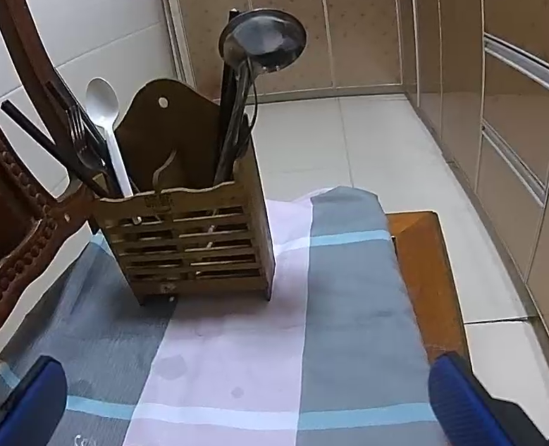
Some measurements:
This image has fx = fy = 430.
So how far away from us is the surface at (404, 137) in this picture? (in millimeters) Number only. 1754
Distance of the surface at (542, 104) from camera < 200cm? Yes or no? Yes.
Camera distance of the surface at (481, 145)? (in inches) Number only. 43.5
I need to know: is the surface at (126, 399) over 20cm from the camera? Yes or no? Yes.
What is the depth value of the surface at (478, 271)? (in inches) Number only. 39.5
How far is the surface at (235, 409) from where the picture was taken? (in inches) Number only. 11.8
